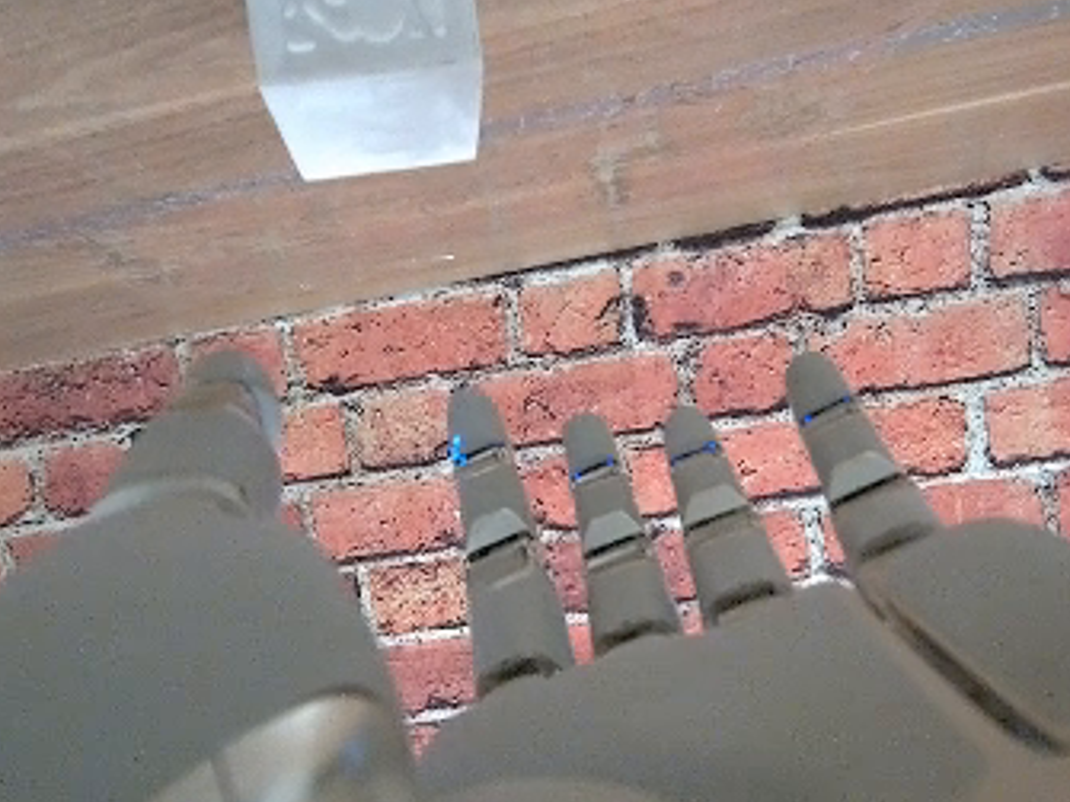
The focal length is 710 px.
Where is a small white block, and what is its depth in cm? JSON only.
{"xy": [352, 17], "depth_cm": 16.6}
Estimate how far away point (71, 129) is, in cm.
26.8
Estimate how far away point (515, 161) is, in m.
0.37
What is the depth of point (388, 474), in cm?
61.7
